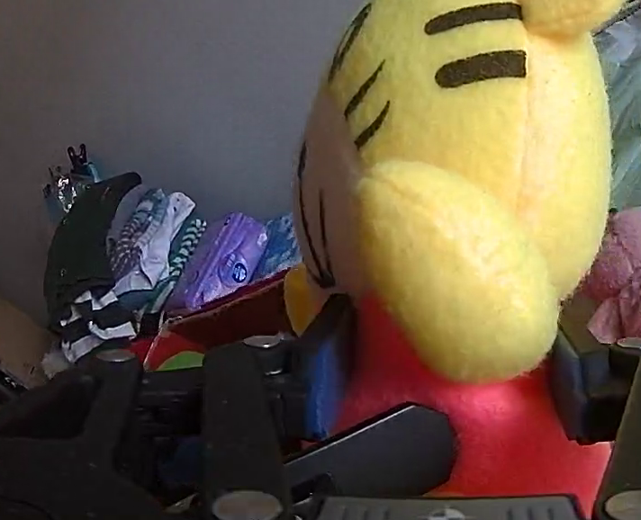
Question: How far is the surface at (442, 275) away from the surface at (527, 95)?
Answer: Looks like 3.0 cm.

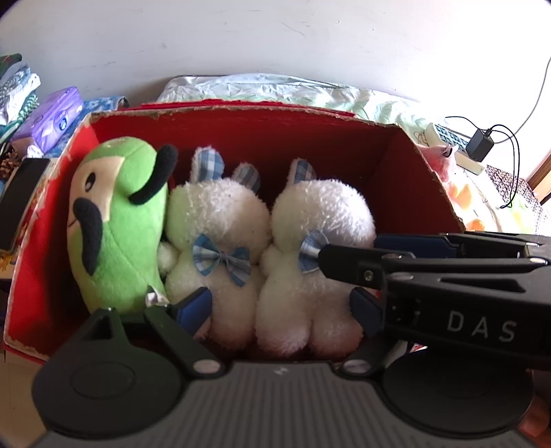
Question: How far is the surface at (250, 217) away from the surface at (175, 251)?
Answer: Looks like 5.6 cm.

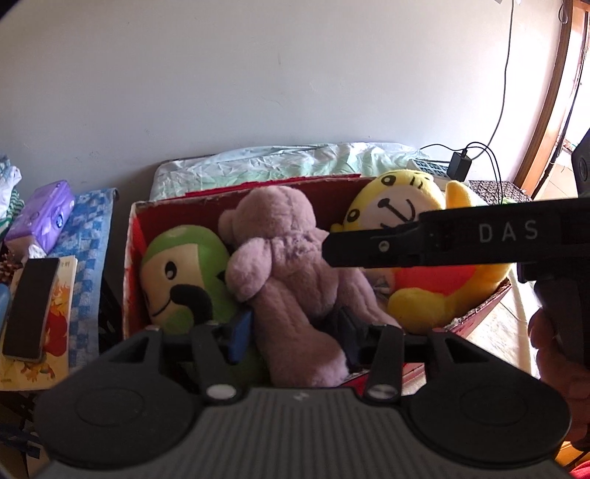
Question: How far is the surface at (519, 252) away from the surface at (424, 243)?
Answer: Looks like 3.2 cm.

